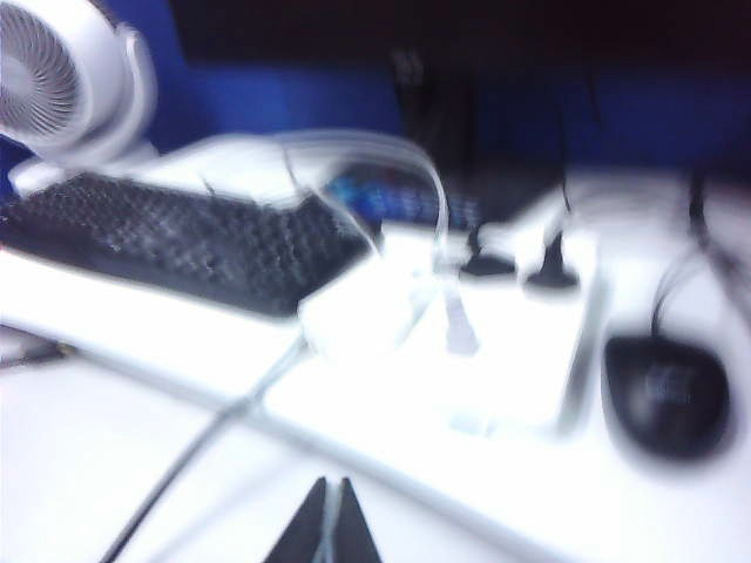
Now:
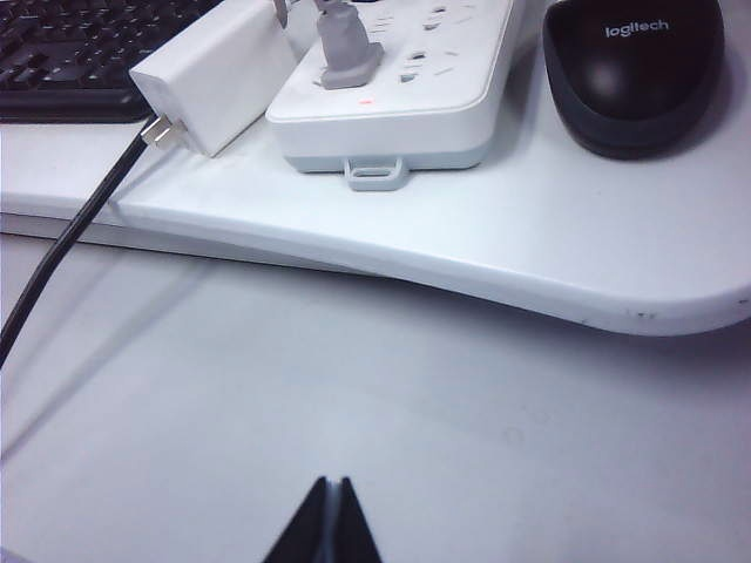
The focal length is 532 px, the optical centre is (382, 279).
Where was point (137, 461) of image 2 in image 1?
out of view
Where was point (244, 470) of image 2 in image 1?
out of view
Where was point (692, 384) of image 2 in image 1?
out of view
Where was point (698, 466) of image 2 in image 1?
out of view
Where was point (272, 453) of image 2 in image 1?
out of view
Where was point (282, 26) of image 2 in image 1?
[407, 300]
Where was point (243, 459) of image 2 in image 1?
out of view
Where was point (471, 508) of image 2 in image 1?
out of view
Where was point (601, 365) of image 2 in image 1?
out of view
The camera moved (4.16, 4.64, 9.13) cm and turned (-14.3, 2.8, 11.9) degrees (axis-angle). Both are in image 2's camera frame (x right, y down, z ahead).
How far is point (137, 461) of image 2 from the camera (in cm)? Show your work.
Same point in image 1: out of view, so can't triangulate
Depth by eye ≈ 22.0 cm
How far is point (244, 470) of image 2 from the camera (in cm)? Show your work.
Same point in image 1: out of view, so can't triangulate
Depth by eye ≈ 20.7 cm
